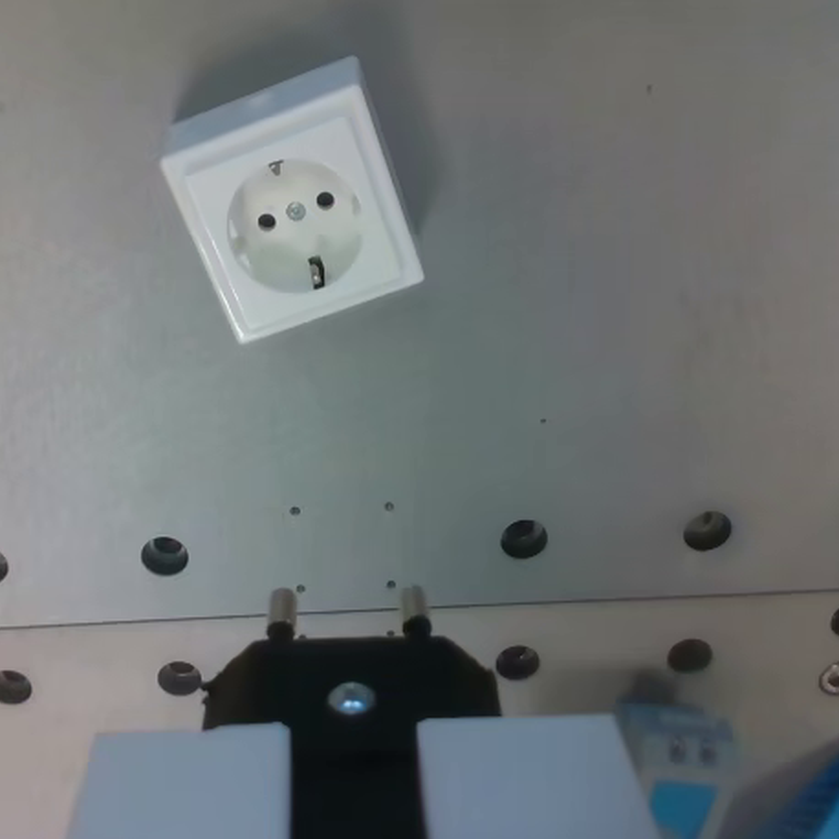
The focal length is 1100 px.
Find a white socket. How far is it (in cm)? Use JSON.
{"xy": [279, 174], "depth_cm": 31.9}
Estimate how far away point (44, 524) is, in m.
0.42
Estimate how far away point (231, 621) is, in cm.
44.7
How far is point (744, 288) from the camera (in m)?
0.38
